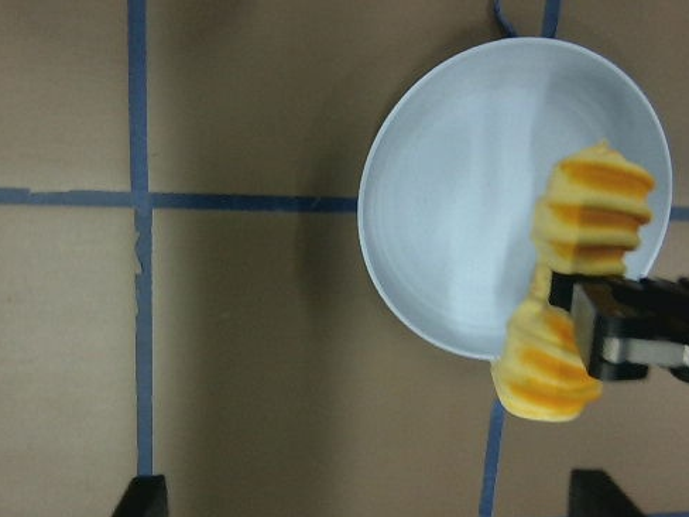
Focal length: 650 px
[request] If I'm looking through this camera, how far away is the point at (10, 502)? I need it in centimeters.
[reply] 44.8
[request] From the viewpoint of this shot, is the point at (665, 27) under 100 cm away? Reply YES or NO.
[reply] YES
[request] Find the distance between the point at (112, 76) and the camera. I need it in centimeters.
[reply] 38.9
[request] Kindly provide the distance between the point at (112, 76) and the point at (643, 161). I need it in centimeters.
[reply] 34.3
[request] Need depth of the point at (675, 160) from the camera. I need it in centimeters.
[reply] 46.8
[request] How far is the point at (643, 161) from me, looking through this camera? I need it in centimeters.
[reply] 43.5
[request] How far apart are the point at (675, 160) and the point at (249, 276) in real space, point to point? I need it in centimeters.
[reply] 30.9
